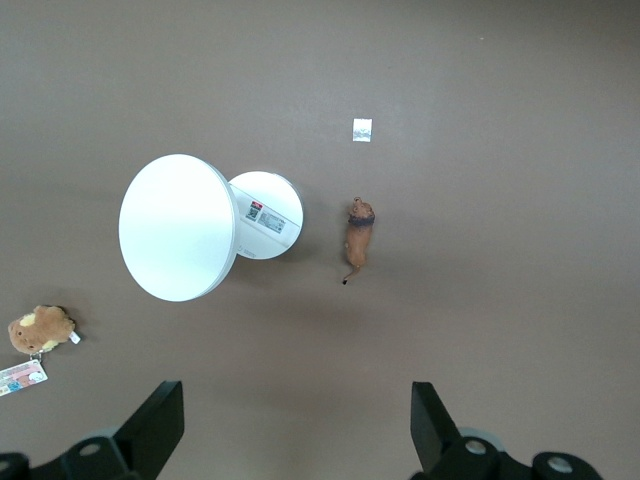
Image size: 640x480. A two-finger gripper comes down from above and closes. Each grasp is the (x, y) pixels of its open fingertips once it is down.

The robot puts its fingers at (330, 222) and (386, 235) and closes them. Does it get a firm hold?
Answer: Yes

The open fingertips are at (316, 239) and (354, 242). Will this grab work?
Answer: No

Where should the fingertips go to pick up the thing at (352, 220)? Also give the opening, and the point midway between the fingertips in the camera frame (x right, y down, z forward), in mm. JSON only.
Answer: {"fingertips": [[339, 233], [378, 235]], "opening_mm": 51, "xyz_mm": [47, -13, 508]}

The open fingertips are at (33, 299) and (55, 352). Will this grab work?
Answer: Yes

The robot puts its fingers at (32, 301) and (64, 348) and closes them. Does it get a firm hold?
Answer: Yes

